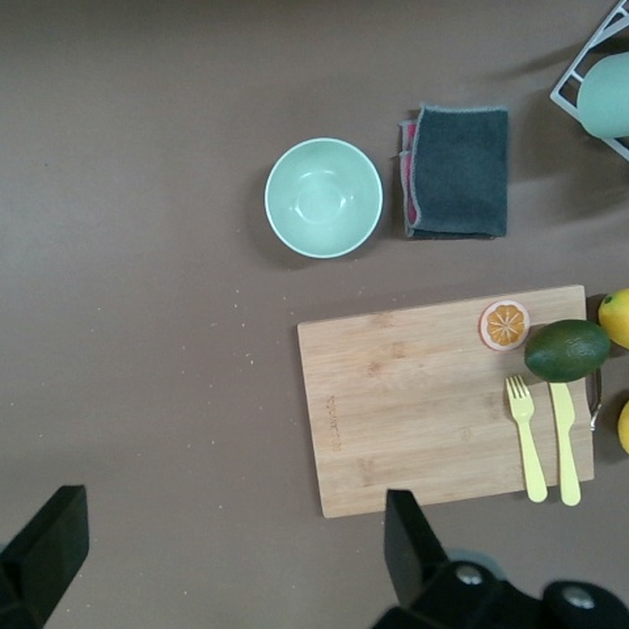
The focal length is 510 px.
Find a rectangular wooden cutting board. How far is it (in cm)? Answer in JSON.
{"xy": [409, 412], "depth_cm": 59.0}
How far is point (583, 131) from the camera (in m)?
0.561
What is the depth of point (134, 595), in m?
0.633
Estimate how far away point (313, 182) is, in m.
0.545
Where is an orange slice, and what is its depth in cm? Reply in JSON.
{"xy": [505, 321], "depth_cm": 57.3}
